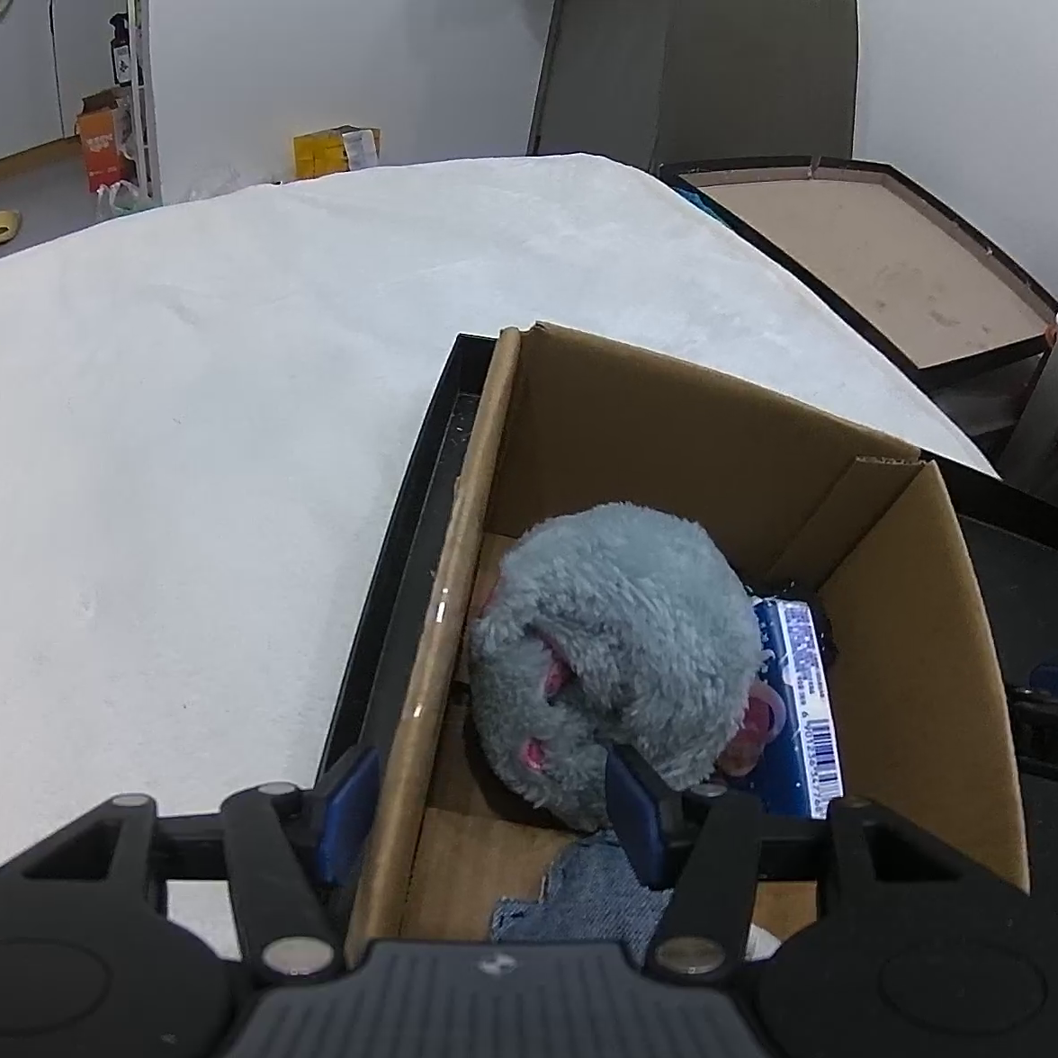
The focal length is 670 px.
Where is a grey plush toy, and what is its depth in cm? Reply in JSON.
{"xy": [614, 666], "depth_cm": 15.2}
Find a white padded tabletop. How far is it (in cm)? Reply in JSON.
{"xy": [98, 449], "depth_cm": 28.8}
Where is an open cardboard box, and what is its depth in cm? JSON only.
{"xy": [917, 649], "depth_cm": 18.2}
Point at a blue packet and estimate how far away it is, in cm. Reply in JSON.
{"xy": [810, 693], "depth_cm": 17.6}
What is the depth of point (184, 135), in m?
1.040
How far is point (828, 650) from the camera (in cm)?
22.8
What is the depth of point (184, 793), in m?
0.200
